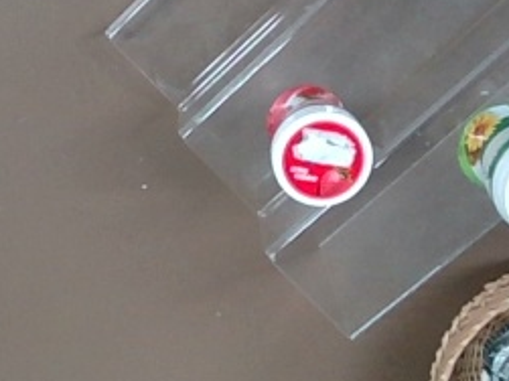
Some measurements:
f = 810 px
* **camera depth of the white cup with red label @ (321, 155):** 39 cm.
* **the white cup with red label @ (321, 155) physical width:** 5 cm.
